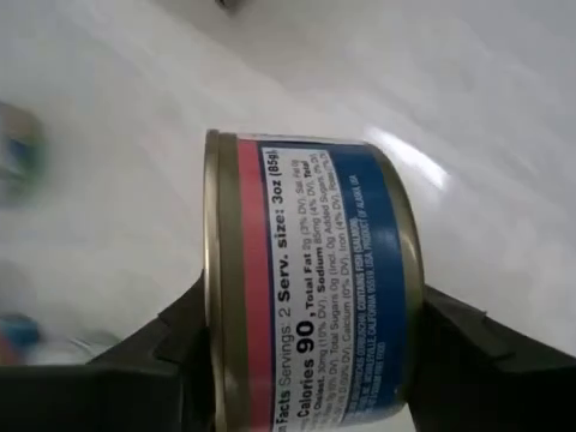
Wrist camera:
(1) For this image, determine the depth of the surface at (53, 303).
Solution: 298 millimeters
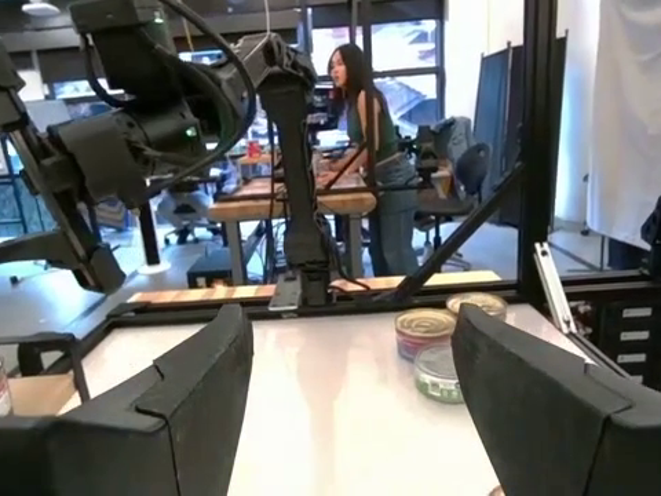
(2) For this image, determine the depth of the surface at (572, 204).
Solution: 3454 millimeters
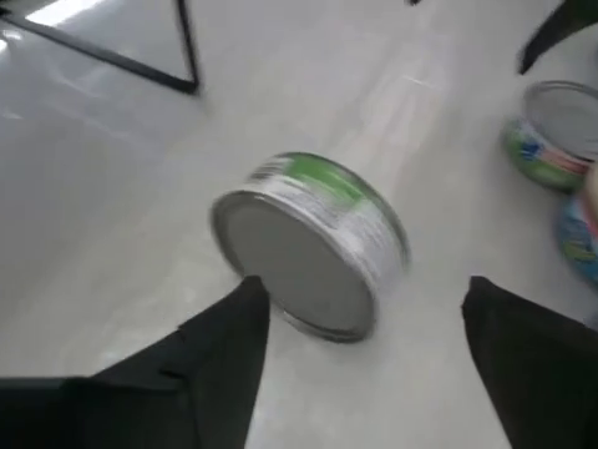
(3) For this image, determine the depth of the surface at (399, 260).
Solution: 162 millimeters
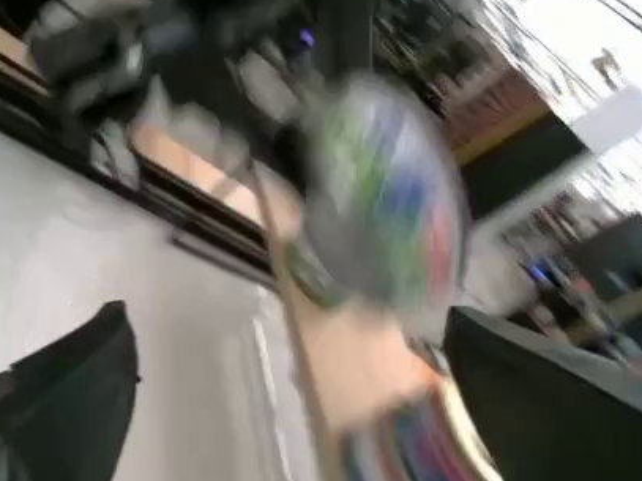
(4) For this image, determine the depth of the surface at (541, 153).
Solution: 4224 millimeters
